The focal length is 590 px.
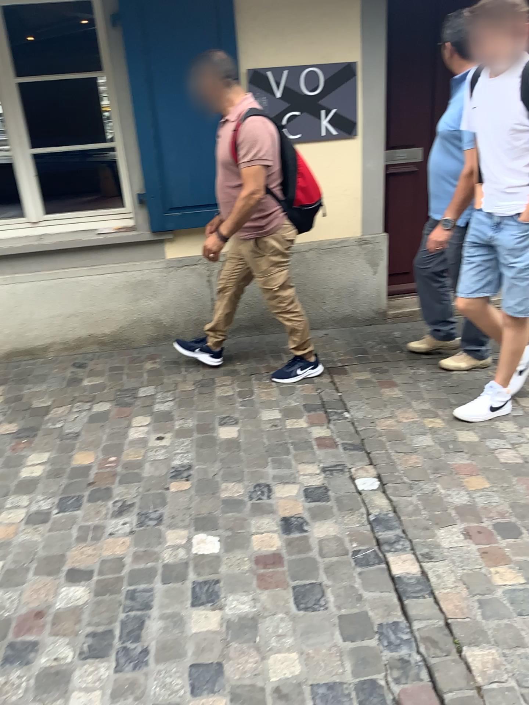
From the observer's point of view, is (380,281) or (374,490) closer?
(374,490)

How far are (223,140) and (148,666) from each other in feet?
6.81

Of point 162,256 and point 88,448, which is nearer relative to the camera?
point 88,448

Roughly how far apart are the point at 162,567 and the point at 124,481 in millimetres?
518

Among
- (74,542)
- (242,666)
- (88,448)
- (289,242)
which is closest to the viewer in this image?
(242,666)

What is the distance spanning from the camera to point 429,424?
8.71 ft

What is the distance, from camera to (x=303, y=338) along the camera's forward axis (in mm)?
3045

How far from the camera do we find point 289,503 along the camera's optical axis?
2.17m

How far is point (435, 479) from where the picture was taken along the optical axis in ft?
7.46

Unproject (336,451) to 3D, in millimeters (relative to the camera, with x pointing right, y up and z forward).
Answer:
(308, -452, 2484)

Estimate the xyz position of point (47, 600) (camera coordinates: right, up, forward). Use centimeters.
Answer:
(-67, -79, 180)

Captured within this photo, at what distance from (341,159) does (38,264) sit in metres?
1.82

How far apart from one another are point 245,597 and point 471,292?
62.2 inches

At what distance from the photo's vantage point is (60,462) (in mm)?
2488

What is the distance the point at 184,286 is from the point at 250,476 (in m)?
1.46

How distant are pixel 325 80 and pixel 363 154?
1.58 ft

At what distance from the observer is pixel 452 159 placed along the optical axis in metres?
2.72

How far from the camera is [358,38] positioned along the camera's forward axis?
3.18 metres

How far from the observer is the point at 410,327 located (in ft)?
12.2

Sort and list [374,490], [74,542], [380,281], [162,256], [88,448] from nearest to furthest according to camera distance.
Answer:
1. [74,542]
2. [374,490]
3. [88,448]
4. [162,256]
5. [380,281]

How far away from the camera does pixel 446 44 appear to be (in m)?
2.30

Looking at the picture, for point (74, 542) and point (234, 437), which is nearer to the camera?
point (74, 542)

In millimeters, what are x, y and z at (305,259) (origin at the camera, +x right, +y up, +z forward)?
(256, 518, 3537)
